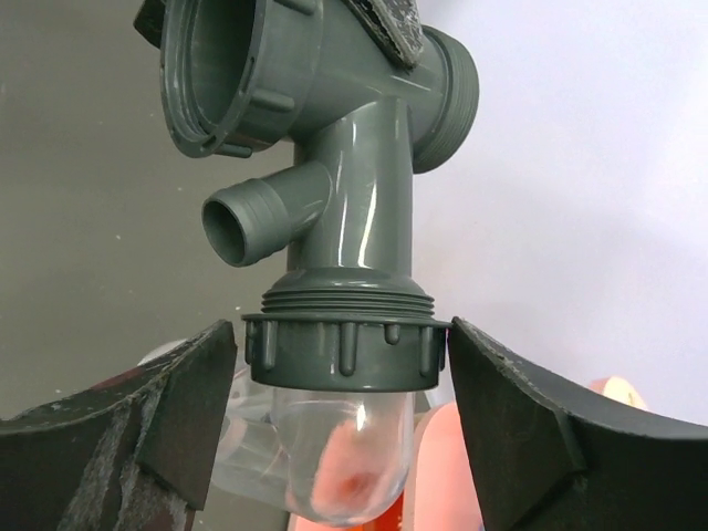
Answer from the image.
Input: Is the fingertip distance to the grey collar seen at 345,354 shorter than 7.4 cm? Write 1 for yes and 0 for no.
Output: 1
